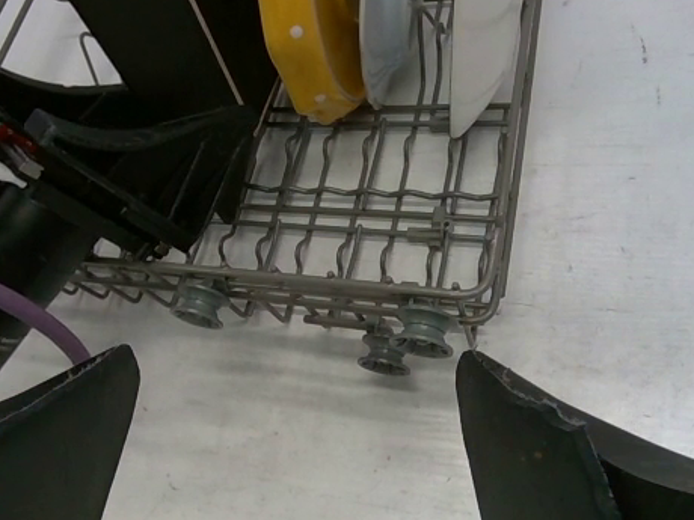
Query: Tell me how far into the scene the spot at [558, 229] sits, measured from the camera. (in meters)
Result: The spot at [558, 229] sits about 0.360 m away.
Query: What's the distance to the spot at [313, 397] from the camera position? (in meters)
Result: Estimated at 0.356 m.
Query: distance from camera to the spot at [454, 73]? (in meters)
Result: About 0.322 m from the camera.
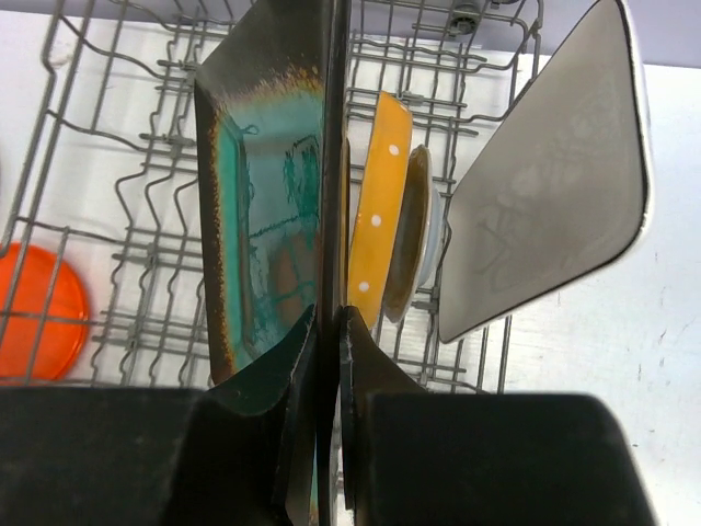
Query: Tell me how far into the scene the spot at [39, 233] sits, measured from the camera. (in meters)
Result: The spot at [39, 233] sits about 0.445 m away.
Query: What's the distance to the spot at [47, 322] from the camera position? (in meters)
Result: Estimated at 0.410 m.
Query: distance from camera to the spot at [558, 482]? (in meters)
Result: About 0.030 m from the camera.
